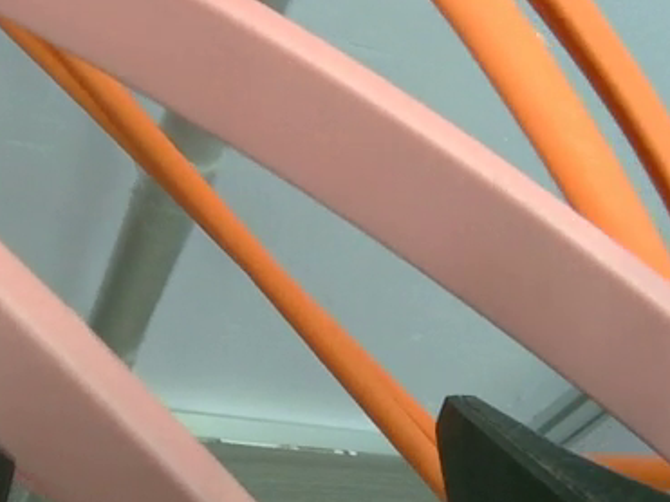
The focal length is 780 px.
The z-distance from the camera to pixel column 374, row 336 is 23.3 in.
Looking through the camera, pixel column 602, row 313 is about 3.8 in away.
The range from the camera to pixel column 636, row 484 is 3.9 in.
A straight line from pixel column 484, row 439 to pixel column 636, row 484 would be 1.1 in long.
Between pixel column 484, row 439 and pixel column 11, row 248, the one that comes first in depth is pixel column 484, row 439.
Along the camera's viewing axis, pixel column 660, row 78 is 18.4 in out.
Pixel column 445, row 304 has a depth from the camera of 22.9 in.
